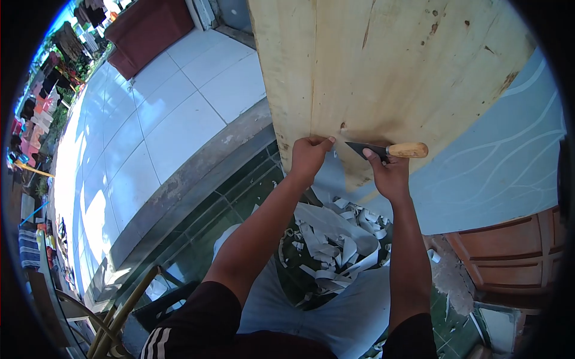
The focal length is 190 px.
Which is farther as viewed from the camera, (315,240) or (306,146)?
(315,240)

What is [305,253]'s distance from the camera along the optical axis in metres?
0.78

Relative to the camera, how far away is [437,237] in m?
0.73

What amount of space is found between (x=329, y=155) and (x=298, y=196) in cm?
19.1

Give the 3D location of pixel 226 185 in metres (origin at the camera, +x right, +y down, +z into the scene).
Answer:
(-0.301, 0.020, 0.854)

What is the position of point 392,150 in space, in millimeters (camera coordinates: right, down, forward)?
(178, -54, 280)

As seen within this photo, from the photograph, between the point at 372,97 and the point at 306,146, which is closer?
the point at 372,97

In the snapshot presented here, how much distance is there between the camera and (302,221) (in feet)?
2.71

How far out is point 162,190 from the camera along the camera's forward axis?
0.67 metres

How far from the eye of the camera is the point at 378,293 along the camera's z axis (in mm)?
426

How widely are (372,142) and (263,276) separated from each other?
1.483ft

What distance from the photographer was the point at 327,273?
28.67 inches

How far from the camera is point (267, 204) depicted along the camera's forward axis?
1.187 feet

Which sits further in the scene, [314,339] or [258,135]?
[258,135]

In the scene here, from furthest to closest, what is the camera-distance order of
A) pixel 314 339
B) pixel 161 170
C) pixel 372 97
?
pixel 161 170 > pixel 314 339 > pixel 372 97

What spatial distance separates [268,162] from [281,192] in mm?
582

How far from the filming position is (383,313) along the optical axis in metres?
0.38

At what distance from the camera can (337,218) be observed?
0.81 m

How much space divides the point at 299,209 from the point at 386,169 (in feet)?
1.85

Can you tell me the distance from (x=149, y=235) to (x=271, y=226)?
0.68 m

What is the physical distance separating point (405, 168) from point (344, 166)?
225 mm

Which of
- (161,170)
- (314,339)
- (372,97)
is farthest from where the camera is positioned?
(161,170)

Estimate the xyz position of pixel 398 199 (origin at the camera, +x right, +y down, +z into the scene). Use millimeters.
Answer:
(218, 35, 320)
